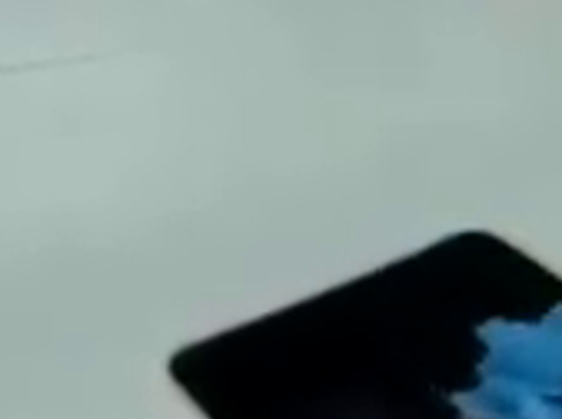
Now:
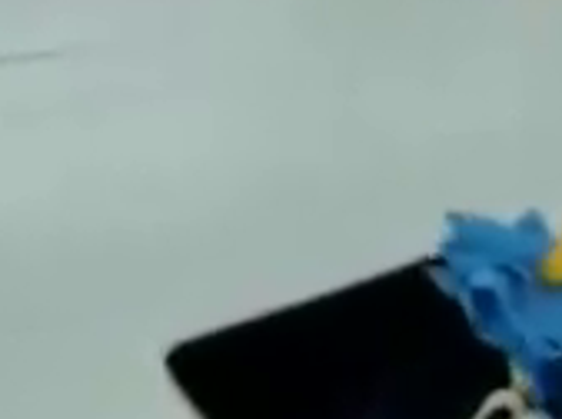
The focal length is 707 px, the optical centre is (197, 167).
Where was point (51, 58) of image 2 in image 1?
[24, 68]
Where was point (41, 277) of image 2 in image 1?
[36, 288]
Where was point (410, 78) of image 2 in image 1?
[378, 77]
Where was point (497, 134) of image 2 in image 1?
[466, 130]
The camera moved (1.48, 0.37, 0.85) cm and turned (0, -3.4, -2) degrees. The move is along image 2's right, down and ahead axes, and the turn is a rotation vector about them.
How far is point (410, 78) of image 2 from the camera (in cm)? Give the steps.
Match in image 1: (378, 77)
Lens distortion: too large to triangulate
Depth by eye ≈ 63.6 cm
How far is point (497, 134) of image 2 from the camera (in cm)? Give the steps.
Match in image 1: (466, 130)
Lens distortion: too large to triangulate
Depth by eye ≈ 53.7 cm
